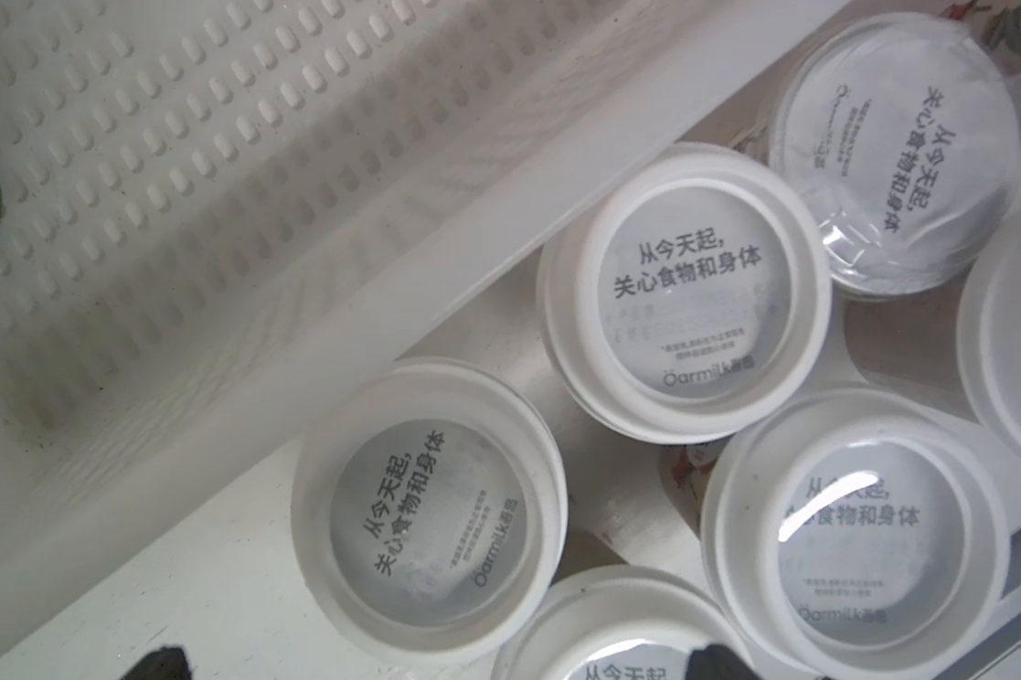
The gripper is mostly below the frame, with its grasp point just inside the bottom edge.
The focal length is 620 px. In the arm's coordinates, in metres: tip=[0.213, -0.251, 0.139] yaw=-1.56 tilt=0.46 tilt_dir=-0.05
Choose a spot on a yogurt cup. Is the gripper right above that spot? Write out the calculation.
Yogurt cup: at (431, 494)
Spot straight below the gripper: (436, 532)
Error right in the image ≈ -0.001 m
Error up in the image ≈ 0.010 m
Image right, in the arm's axes = (cos(yaw), sin(yaw)) = (cos(-1.56), sin(-1.56)) = (0.011, -1.000)
Image up, in the arm's axes = (-sin(yaw), cos(yaw)) = (1.000, 0.011)
Move = error right · image right + error up · image up = -0.001 · (0.011, -1.000) + 0.010 · (1.000, 0.011) = (0.010, 0.001) m
New position = tip + move = (0.213, -0.251) + (0.010, 0.001) = (0.223, -0.250) m
Length of the move = √(0.010² + 0.001²) = 0.010 m
Lined up (within 0.02 m)? 0.010 < 0.02, so yes
